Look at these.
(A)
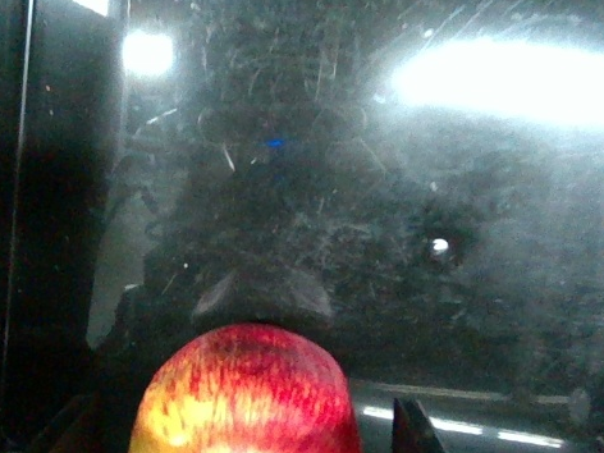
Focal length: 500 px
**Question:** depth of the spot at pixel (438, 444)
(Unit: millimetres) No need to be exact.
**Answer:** About 123 mm.

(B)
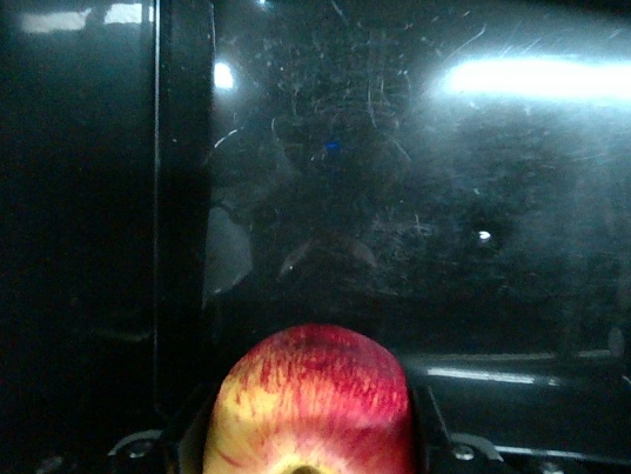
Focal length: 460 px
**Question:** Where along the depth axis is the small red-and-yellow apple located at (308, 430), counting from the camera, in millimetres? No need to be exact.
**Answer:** Roughly 122 mm from the viewpoint.

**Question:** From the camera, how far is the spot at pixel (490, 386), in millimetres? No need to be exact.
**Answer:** 217 mm, roughly.

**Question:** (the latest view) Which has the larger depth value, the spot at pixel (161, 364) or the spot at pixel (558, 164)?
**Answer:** The spot at pixel (161, 364) sits farther back.

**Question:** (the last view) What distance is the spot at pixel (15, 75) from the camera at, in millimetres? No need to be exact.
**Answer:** Estimated at 124 mm.

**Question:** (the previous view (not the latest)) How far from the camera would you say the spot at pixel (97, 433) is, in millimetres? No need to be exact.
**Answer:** I'd say 146 mm.

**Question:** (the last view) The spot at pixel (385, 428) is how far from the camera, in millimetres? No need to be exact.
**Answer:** Close to 125 mm.

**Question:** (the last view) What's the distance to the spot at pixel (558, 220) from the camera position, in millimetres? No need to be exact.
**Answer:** It's 197 mm away.

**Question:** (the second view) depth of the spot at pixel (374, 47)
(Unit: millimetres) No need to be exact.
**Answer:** Maybe 187 mm.

